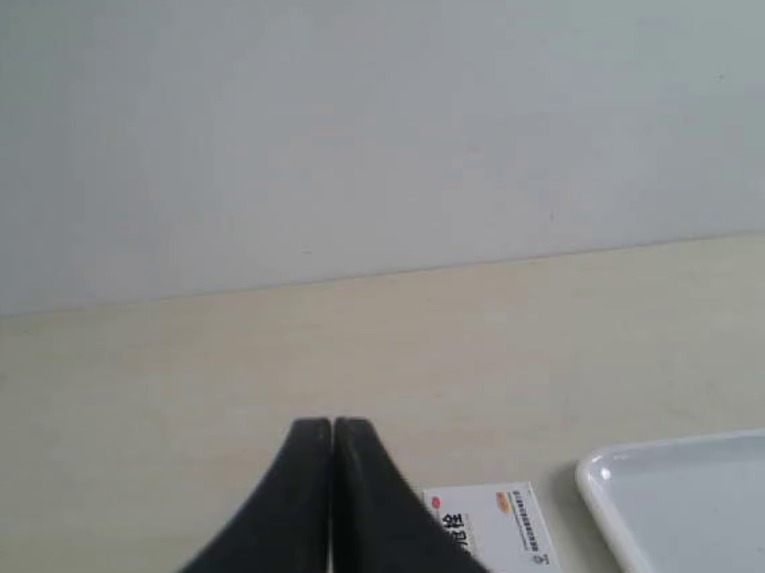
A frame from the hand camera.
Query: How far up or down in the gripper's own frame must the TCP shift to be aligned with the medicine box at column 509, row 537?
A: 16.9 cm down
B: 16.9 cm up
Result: A: 16.9 cm down
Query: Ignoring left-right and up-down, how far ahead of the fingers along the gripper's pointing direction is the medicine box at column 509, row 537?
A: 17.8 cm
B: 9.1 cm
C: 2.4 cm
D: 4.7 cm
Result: A: 17.8 cm
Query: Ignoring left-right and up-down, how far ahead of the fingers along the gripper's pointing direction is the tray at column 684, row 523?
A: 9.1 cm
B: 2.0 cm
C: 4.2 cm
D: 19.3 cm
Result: D: 19.3 cm
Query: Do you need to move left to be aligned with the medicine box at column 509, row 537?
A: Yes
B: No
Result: B: No
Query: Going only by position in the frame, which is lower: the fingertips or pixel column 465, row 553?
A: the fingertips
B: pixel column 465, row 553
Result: B: pixel column 465, row 553
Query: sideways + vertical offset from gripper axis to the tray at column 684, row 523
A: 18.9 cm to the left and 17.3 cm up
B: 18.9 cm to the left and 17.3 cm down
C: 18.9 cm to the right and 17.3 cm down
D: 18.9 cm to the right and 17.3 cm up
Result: C: 18.9 cm to the right and 17.3 cm down
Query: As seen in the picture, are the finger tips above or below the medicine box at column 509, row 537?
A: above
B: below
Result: A: above
